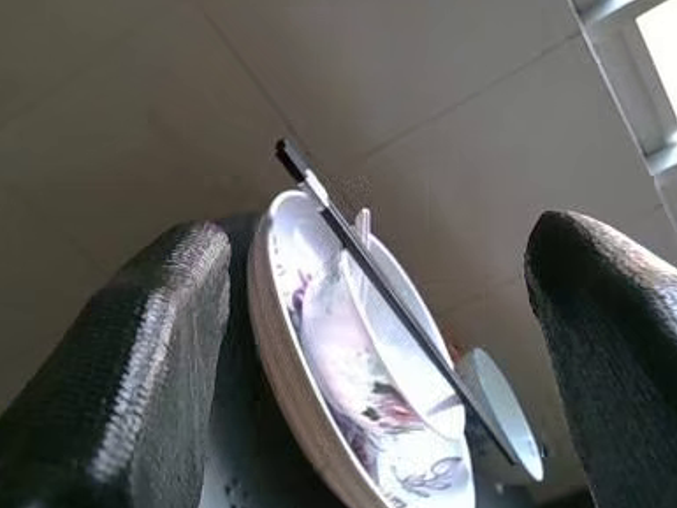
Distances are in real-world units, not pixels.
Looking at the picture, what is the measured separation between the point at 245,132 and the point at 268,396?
28.1 centimetres

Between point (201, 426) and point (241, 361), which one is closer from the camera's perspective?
point (201, 426)

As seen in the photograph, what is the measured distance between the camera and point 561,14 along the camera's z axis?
545 mm

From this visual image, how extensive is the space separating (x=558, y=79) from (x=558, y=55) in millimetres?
22

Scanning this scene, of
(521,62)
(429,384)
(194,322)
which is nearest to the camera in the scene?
(194,322)

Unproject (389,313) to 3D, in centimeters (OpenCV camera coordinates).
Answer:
(3.3, 3.7, 45.9)

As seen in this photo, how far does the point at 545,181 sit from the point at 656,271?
1.907 feet

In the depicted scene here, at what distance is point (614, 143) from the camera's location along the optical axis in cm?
61.9

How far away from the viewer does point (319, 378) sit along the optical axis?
1.266ft

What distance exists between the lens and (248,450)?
0.340m

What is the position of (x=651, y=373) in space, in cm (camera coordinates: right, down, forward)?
(2.9, 1.1, 6.8)

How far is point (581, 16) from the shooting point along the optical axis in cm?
61.7

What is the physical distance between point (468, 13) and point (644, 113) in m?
0.267

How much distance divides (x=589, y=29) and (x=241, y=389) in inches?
17.49

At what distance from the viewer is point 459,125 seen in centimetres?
59.7

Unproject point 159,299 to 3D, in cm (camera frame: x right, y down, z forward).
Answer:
(-1.8, 0.5, 7.3)

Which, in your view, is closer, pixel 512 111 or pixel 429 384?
pixel 429 384

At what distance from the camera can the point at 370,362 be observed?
39.2 cm

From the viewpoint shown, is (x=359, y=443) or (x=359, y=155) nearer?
(x=359, y=443)

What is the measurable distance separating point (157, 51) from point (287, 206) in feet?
0.736

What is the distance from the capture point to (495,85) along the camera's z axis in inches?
22.72

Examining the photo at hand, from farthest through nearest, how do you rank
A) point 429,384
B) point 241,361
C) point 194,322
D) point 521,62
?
point 521,62 > point 429,384 > point 241,361 > point 194,322

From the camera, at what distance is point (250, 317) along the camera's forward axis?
380 mm
